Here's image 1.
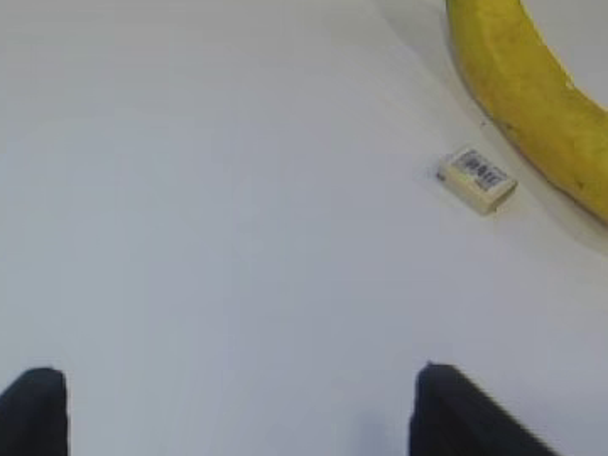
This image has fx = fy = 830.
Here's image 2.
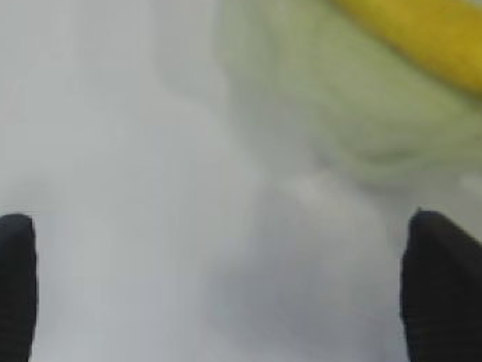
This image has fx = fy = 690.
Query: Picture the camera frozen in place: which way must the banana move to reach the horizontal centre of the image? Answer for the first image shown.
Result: Left
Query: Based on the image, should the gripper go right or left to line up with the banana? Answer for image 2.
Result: Right
